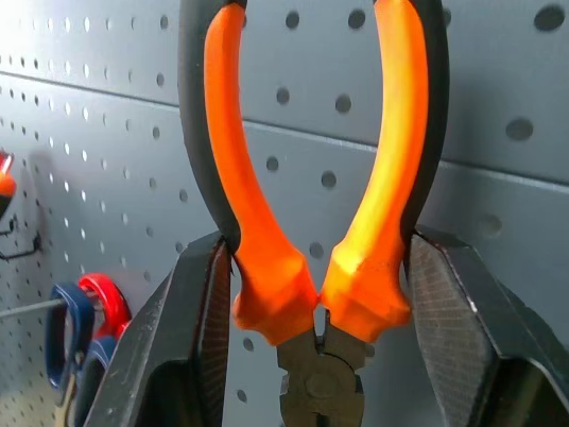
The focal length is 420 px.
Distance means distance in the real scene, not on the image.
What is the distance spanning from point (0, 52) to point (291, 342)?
12.78 inches

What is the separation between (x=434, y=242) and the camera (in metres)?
0.09

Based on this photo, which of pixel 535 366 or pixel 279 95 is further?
pixel 279 95

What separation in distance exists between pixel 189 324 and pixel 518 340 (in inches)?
1.97

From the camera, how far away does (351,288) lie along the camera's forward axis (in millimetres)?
88

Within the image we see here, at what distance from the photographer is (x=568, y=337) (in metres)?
0.10

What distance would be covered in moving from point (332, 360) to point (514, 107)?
0.07 metres

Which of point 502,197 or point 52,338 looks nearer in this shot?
point 502,197

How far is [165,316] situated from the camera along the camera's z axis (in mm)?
69

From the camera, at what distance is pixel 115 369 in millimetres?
63

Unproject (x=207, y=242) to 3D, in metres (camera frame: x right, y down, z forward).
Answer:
(-0.016, 0.006, 0.088)

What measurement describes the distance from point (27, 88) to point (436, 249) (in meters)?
0.29

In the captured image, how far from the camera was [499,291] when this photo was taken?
0.07 m

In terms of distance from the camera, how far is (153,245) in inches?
7.85

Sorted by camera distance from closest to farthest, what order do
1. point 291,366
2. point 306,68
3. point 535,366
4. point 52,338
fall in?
point 535,366, point 291,366, point 306,68, point 52,338

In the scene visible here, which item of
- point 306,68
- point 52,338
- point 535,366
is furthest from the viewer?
point 52,338

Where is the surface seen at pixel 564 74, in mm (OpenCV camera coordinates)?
(62, -31, 92)

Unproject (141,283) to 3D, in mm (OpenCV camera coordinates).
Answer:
(-72, 35, 212)

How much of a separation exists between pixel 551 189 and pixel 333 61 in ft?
0.23

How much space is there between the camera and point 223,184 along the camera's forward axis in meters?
0.08

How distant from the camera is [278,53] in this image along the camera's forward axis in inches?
5.48

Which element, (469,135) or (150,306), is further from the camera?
(469,135)

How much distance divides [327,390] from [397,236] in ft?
0.13
